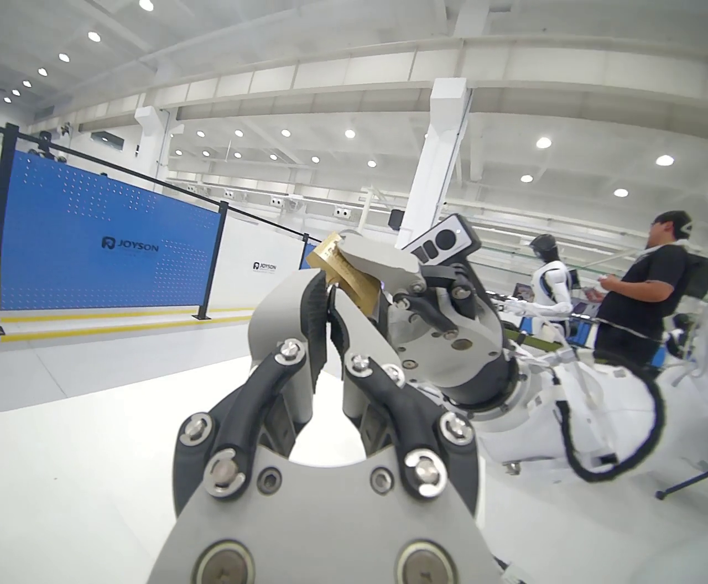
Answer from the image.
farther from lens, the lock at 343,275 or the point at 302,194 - The point at 302,194
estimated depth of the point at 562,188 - 17.2 ft
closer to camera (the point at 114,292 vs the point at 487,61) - The point at 114,292
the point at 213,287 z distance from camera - 8.6 ft
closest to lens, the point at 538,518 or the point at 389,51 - The point at 538,518
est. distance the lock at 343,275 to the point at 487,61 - 14.7 ft
